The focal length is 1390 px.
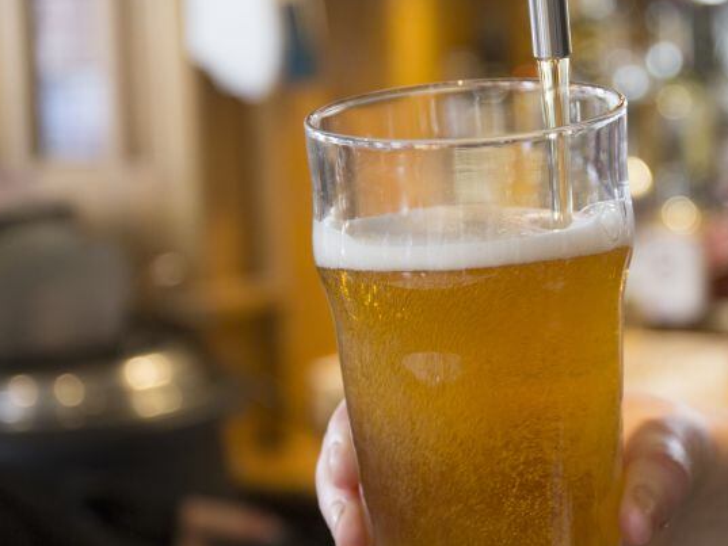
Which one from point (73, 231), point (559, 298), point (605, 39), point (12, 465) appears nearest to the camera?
point (559, 298)

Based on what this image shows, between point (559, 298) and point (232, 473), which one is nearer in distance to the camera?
point (559, 298)

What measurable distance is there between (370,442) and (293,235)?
8.27ft

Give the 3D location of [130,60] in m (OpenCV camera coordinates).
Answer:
(-0.51, -0.47, 3.11)

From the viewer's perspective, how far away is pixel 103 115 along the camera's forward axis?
318 centimetres

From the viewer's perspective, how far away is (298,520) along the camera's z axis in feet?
9.11

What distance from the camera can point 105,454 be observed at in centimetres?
248

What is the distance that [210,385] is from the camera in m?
2.57

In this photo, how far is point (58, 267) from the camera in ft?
8.36

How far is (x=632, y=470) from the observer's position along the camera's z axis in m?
0.79

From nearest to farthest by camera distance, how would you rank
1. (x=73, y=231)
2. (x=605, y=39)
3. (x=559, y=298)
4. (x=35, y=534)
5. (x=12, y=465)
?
(x=559, y=298) < (x=35, y=534) < (x=12, y=465) < (x=73, y=231) < (x=605, y=39)

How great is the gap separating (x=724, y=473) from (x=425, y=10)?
2.96 meters

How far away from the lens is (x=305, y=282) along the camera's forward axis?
3306mm

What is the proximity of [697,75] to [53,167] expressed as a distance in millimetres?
1781

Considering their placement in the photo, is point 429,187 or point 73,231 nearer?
point 429,187

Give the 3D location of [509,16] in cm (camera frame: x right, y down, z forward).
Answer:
(42, -75, 402)

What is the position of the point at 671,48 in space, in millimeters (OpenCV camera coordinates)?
(876, -641, 3885)

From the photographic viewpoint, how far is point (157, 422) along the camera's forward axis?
2.47 metres

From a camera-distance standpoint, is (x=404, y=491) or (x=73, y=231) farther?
(x=73, y=231)

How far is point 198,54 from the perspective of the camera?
9.64 ft

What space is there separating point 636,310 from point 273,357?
3.07ft

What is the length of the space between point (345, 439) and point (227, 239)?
243cm

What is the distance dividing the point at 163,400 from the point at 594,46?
197cm
